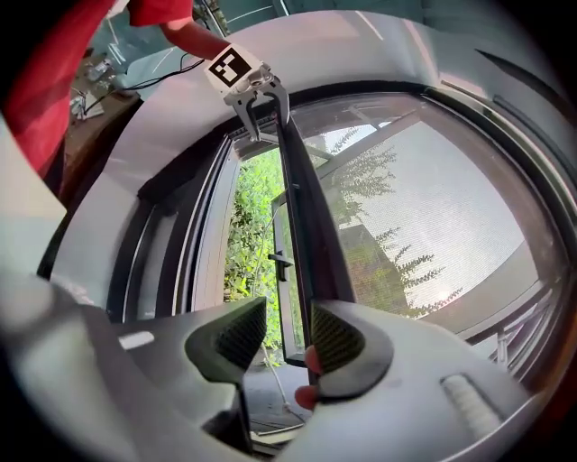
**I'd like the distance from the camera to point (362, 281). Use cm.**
34.7 centimetres

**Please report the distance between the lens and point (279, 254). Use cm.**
52.9 centimetres

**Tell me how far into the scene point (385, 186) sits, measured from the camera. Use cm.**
37.5 centimetres

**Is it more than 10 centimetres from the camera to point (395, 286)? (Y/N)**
Y

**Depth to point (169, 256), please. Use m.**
0.198 metres

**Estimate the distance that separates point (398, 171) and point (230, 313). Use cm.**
54.3 centimetres

